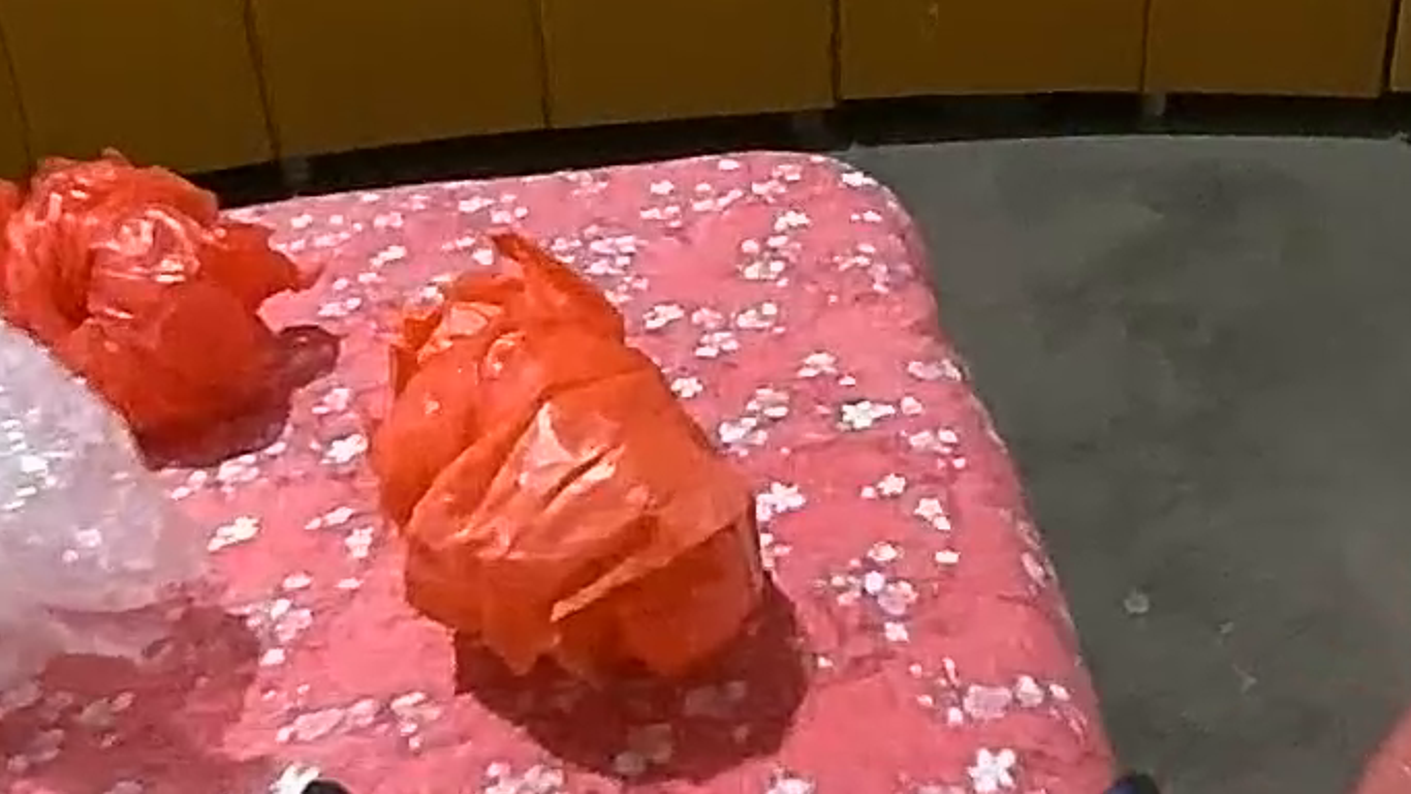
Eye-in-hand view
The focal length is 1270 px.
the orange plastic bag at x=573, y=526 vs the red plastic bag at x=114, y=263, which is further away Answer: red plastic bag
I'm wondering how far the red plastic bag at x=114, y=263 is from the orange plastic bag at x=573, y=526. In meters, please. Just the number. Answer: 0.177
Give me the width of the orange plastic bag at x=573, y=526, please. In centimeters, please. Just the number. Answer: 6.2
